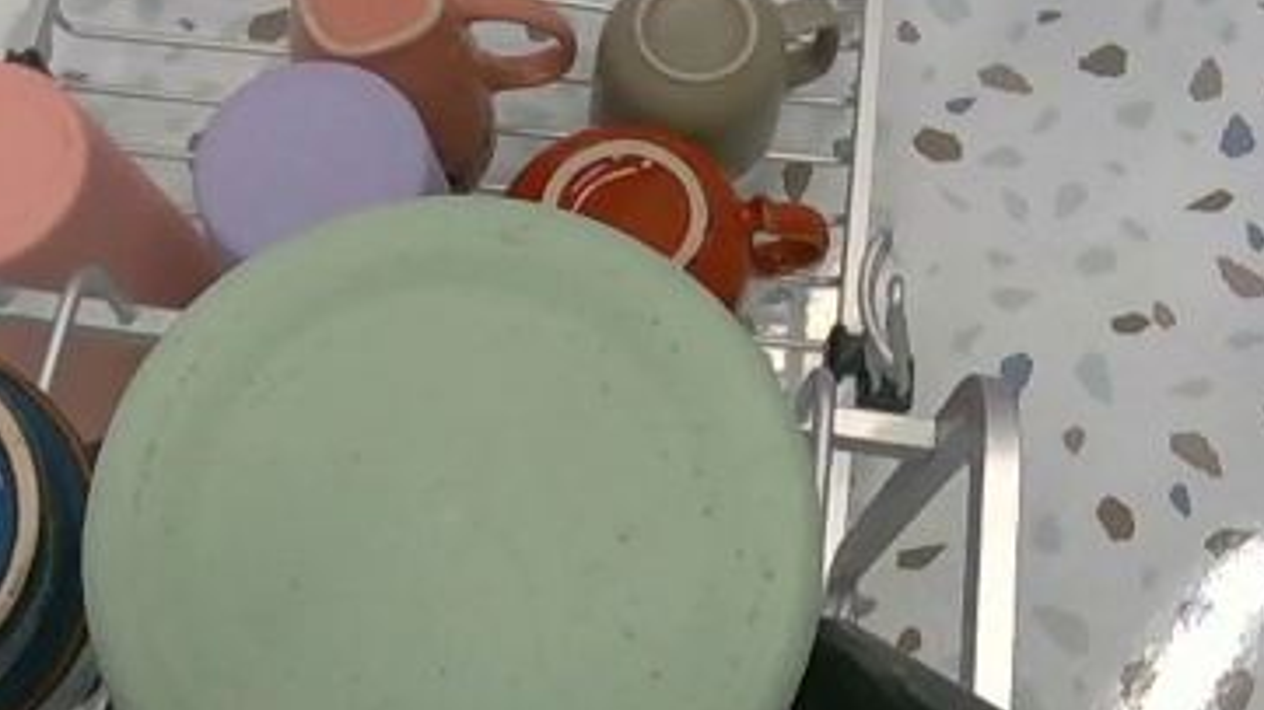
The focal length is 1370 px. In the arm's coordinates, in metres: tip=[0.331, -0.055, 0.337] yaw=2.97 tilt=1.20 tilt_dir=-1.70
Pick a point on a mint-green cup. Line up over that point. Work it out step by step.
Mint-green cup: pixel (446, 554)
Spot straight below the gripper: (391, 645)
Error right in the image: about 0.009 m
Error up in the image: about 0.000 m
Image right, in the arm's axes = (cos(yaw), sin(yaw)) = (cos(2.97), sin(2.97)) = (-0.985, 0.171)
Image up, in the arm's axes = (-sin(yaw), cos(yaw)) = (-0.171, -0.985)
Move = error right * image right + error up * image up = 0.009 * (-0.985, 0.171) + 0.000 * (-0.171, -0.985) = (-0.009, 0.002) m
New position = tip + move = (0.331, -0.055) + (-0.009, 0.002) = (0.322, -0.053) m
Distance to move = sqrt((-0.009)^2 + 0.002^2) = 0.009 m
Already lined up (within 0.02 m)? 0.009 < 0.02, so yes
